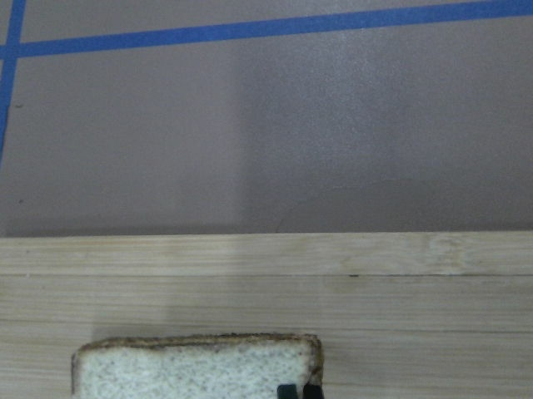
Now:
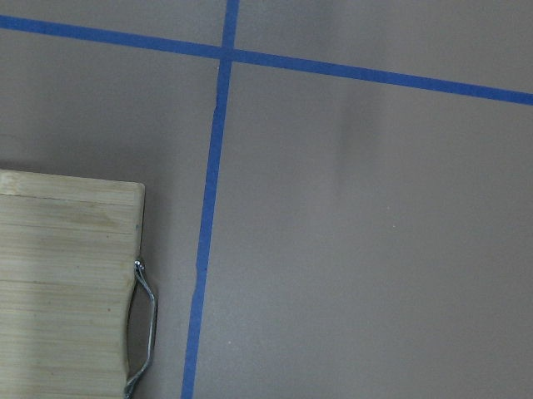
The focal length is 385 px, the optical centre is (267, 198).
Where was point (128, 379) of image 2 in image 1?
out of view
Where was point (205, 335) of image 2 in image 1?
out of view
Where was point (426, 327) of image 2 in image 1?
out of view
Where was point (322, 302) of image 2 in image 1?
out of view
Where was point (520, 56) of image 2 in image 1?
out of view
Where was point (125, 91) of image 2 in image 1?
out of view
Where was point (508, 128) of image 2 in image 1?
out of view
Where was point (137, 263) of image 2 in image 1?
out of view
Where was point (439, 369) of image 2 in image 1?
out of view
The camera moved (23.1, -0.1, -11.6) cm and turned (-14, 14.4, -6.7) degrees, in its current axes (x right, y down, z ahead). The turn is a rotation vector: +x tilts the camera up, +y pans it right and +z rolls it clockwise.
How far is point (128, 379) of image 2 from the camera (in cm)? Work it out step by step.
Same point in image 1: out of view, so can't triangulate
Depth by eye ≈ 32.4 cm
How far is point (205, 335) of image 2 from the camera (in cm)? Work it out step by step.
Same point in image 1: out of view, so can't triangulate
Depth by eye ≈ 34.0 cm
